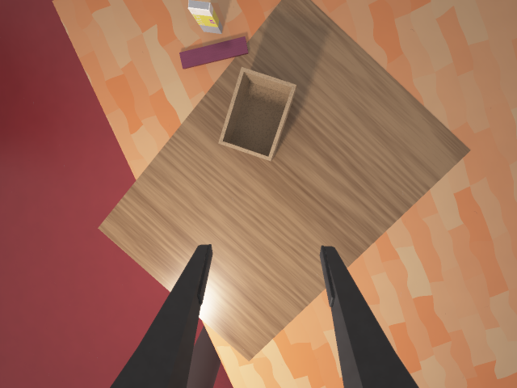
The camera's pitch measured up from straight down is 10°.
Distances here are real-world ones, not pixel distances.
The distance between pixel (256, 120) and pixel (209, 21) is 12 centimetres.
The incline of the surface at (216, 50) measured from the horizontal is 0°.
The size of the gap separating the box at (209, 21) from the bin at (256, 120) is 6 centimetres.
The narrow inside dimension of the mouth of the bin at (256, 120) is 5 centimetres.
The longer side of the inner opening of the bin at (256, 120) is 8 centimetres.
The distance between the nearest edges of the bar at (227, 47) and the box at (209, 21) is 1 centimetre.
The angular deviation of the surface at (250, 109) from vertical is 90°.
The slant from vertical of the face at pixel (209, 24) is 0°.
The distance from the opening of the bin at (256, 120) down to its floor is 4 centimetres.
